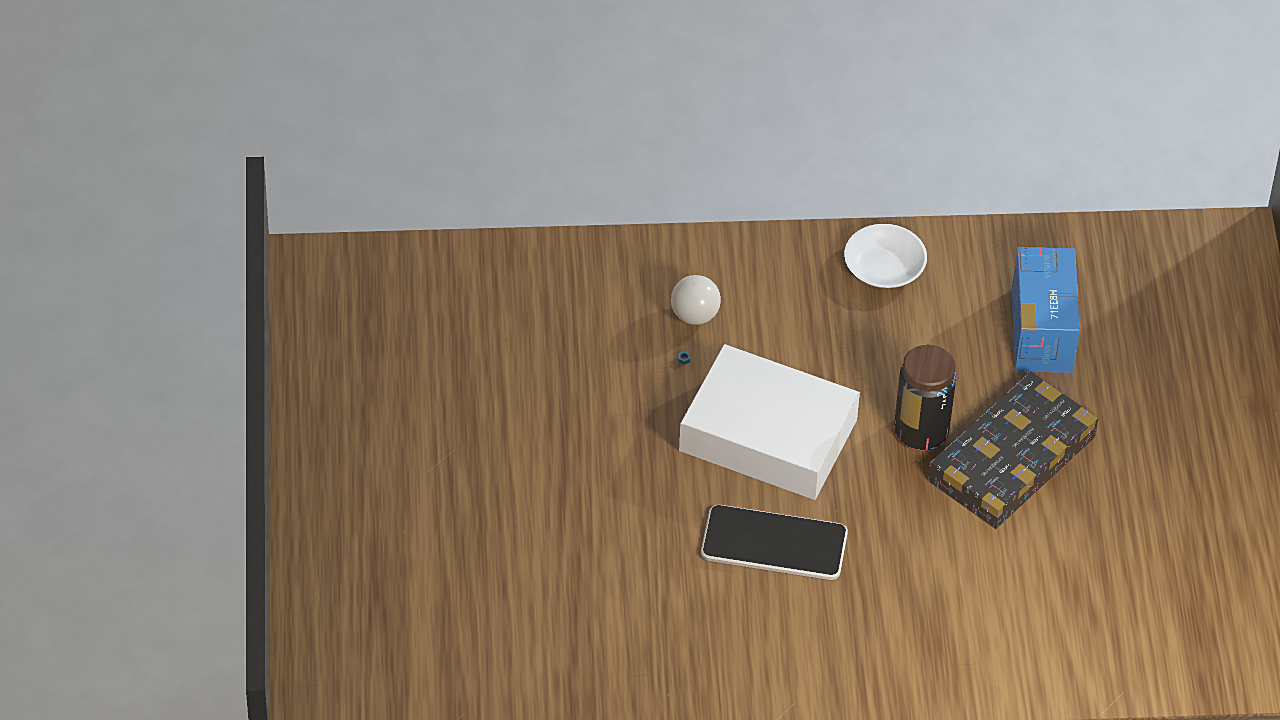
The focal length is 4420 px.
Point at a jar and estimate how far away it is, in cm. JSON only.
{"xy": [925, 397], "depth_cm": 487.4}
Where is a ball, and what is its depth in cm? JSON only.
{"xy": [695, 299], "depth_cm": 502.0}
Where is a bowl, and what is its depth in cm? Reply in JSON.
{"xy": [885, 255], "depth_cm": 512.7}
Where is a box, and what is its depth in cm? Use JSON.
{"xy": [769, 421], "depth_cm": 491.1}
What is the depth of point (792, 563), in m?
4.84
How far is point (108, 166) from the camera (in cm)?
633.2
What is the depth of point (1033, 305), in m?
4.99
